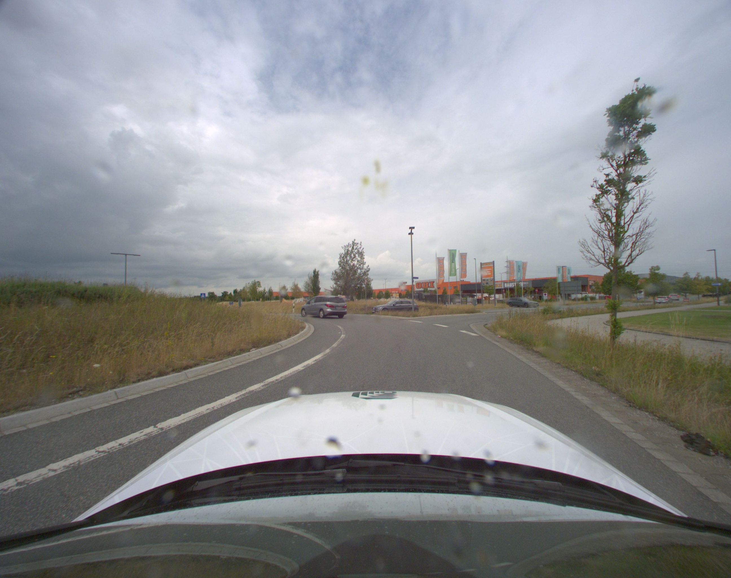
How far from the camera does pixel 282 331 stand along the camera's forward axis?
9606mm

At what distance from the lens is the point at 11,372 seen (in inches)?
191

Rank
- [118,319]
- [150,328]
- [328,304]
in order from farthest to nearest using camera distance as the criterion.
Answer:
[328,304] → [118,319] → [150,328]

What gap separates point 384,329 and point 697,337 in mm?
10168

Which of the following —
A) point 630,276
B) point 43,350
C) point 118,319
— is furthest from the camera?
point 630,276

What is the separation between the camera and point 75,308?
780cm

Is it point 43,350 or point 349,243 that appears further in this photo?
point 349,243

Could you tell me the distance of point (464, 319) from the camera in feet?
65.5

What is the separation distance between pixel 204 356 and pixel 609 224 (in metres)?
9.47

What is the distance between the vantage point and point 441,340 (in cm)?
924

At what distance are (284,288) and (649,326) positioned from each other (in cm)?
6700

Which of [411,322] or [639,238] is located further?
[411,322]

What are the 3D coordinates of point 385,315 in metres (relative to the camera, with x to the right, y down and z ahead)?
(1.20, 2.19, 21.49)

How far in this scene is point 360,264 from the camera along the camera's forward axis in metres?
45.8

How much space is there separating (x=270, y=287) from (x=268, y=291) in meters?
1.43

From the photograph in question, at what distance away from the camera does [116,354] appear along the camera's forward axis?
594 centimetres

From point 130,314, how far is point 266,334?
4613 mm

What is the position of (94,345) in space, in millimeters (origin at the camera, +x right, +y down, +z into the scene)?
(-6126, 1267, 6071)

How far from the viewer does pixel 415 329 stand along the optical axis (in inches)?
478

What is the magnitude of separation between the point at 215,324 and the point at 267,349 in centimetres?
285

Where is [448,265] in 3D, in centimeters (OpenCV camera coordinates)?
(1295, -359, 4546)

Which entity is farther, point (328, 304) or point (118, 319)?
point (328, 304)

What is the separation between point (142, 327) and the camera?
753 cm
